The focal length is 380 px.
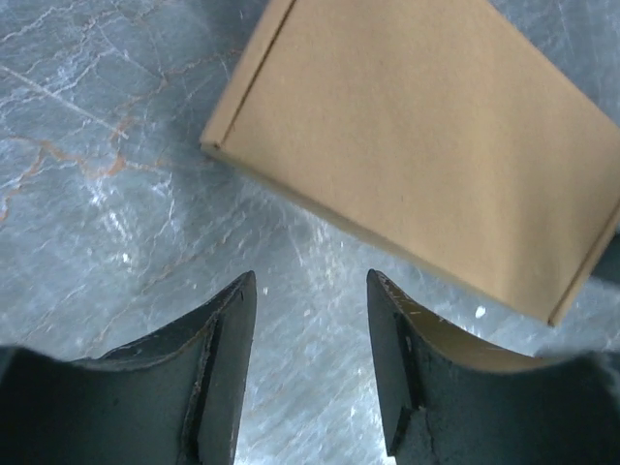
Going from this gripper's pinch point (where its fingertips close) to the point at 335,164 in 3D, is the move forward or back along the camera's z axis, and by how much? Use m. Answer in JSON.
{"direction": "back", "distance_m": 0.019}

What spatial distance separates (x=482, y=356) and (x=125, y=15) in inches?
6.56

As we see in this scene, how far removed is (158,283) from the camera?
0.173m

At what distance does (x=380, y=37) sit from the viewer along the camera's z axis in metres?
0.125

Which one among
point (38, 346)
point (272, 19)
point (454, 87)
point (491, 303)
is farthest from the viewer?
point (491, 303)

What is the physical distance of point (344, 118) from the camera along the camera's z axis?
12.8cm

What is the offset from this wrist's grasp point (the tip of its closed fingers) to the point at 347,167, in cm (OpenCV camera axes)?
(1.3, -4.2, -1.7)

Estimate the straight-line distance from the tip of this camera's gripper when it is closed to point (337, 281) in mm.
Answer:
53

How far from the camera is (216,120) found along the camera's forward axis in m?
0.117

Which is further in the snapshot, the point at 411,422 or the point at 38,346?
the point at 38,346

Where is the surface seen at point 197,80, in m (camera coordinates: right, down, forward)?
(-0.050, -0.064, 0.157)

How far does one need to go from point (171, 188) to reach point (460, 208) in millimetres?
121

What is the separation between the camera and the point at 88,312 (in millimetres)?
167

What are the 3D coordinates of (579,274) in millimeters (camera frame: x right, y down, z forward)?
(126, 20, 179)

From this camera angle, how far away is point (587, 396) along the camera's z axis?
0.117 feet

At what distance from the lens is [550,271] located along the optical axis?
0.173 metres

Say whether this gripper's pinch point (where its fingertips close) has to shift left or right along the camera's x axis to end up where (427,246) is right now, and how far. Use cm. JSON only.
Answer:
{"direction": "right", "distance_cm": 4.6}

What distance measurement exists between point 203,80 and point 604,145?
17.5 cm

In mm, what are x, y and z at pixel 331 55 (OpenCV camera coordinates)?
(5, -57, 122)

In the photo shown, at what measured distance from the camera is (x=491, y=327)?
0.790ft

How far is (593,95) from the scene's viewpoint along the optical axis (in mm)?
221

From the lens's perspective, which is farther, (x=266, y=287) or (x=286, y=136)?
(x=266, y=287)

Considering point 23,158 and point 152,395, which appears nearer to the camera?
point 152,395

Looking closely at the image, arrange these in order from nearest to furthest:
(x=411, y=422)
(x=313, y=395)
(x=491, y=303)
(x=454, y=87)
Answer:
(x=411, y=422), (x=454, y=87), (x=313, y=395), (x=491, y=303)

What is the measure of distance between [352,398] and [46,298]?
0.164 metres

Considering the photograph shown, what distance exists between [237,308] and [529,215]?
0.127 metres

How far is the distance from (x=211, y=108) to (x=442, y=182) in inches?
3.94
